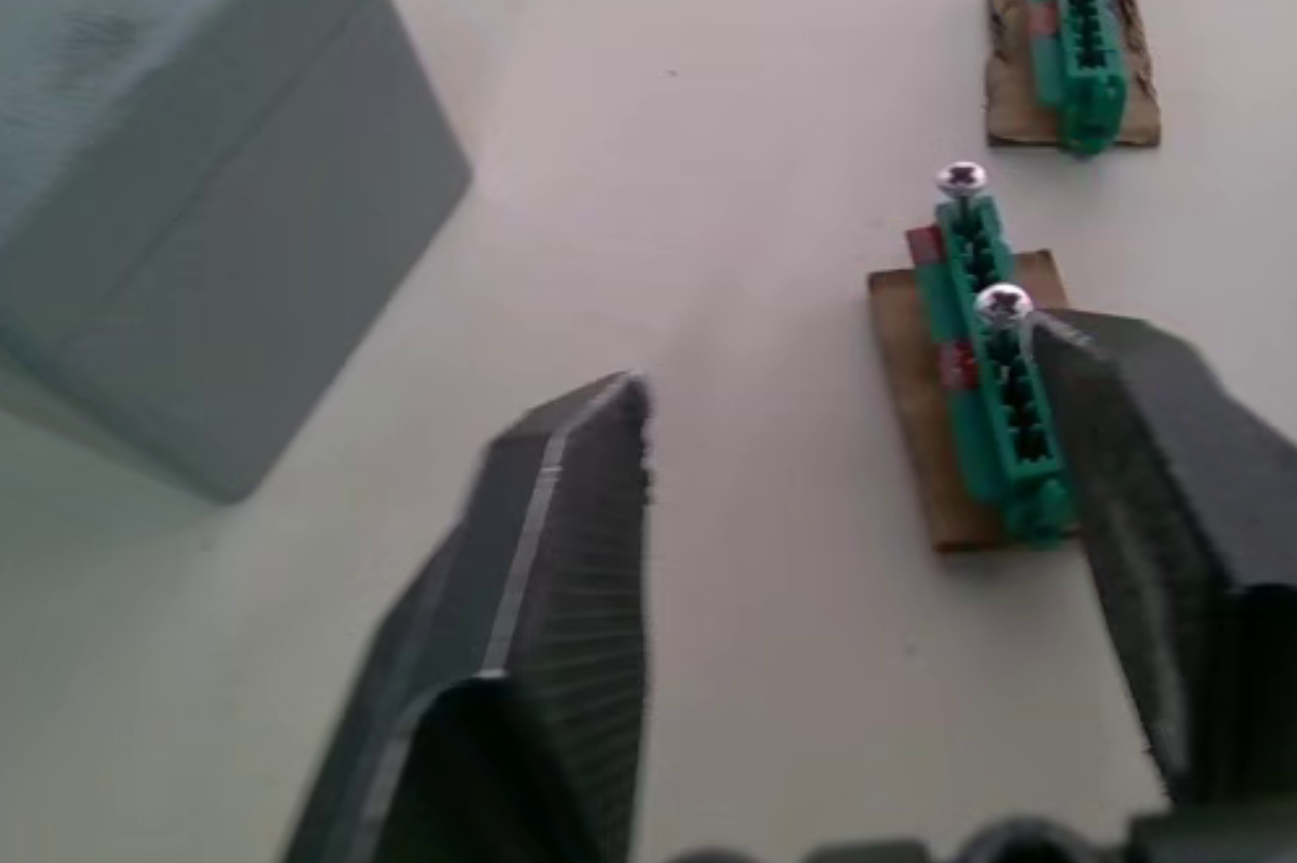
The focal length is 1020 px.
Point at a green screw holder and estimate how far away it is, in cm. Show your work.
Position in the image: (992, 383)
Edge pixels: (950, 203), (1028, 539)
Size in pixels = √((1028 - 950)² + (539 - 203)²) = 345 px
Physical size ≈ 4.3 cm
Distance = focal length · physical size / size in pixels = 1020 · 4.3 / 345 = 12.7 cm
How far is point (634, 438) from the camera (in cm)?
9.3
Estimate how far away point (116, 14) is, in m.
0.117
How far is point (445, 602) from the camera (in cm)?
6.5
